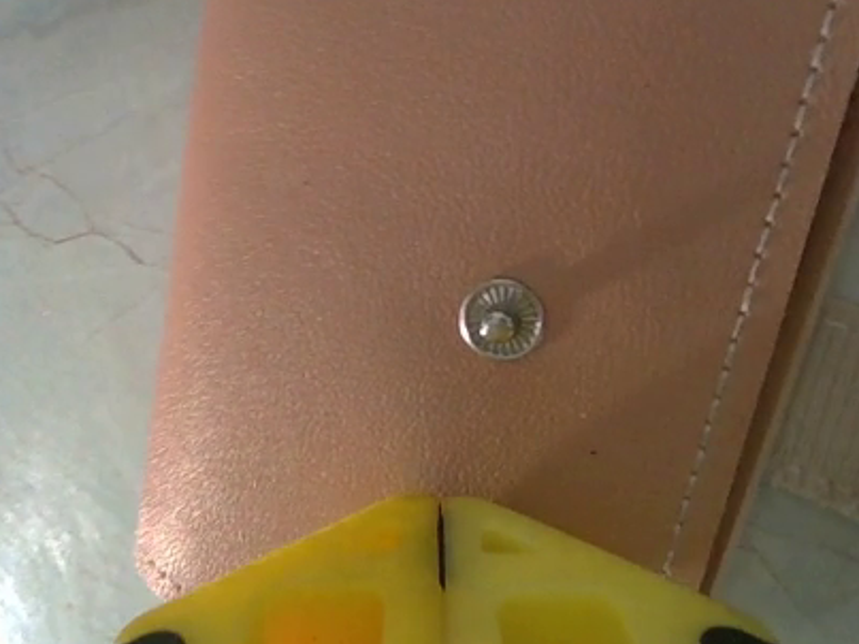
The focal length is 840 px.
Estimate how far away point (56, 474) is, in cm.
14.8
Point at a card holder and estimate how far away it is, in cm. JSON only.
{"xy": [538, 41], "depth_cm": 8.4}
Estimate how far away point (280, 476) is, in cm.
10.1
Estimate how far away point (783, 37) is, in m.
0.076
